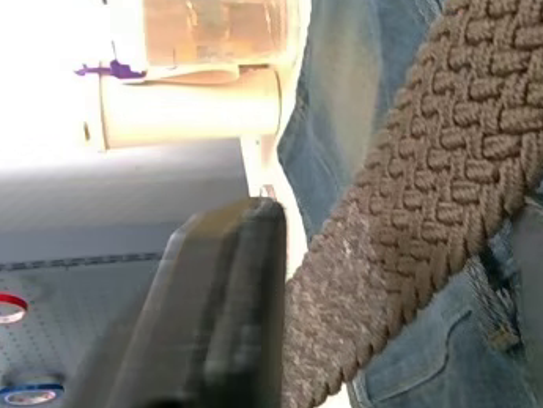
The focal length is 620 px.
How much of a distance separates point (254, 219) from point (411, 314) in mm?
41

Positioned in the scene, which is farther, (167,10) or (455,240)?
(167,10)

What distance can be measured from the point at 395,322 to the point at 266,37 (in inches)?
16.77

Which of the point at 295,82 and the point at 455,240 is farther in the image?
the point at 295,82

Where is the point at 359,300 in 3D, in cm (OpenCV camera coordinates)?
(1.6, 1.7, 11.2)

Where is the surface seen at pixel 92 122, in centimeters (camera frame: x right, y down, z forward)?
(-15.2, -7.0, 55.4)

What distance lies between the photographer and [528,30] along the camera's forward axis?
7.7 centimetres

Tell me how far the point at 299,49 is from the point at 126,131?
172 mm

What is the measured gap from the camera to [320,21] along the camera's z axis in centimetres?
39.6

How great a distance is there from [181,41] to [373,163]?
1.370ft

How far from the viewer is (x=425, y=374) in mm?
238

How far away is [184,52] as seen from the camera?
49.2 centimetres

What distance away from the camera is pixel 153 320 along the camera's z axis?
65mm

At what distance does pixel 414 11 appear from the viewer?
0.251 meters

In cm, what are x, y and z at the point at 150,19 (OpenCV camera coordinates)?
(-9.0, -13.9, 48.1)

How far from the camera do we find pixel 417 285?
0.331 feet

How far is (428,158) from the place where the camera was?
0.090m

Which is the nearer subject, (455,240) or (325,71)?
(455,240)

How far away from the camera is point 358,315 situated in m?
0.113

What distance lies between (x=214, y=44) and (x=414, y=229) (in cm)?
42.4
